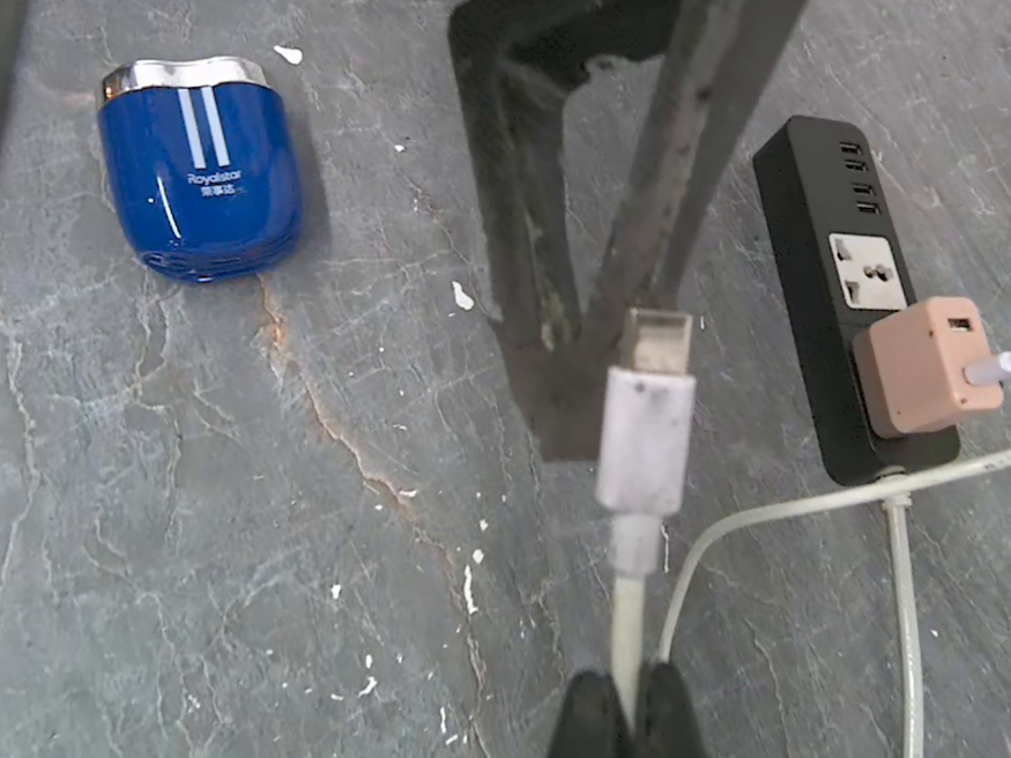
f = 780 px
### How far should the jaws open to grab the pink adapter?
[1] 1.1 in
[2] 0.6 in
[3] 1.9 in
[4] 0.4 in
3

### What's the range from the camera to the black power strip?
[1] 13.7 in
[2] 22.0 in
1

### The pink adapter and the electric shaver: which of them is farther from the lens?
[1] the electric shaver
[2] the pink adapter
2

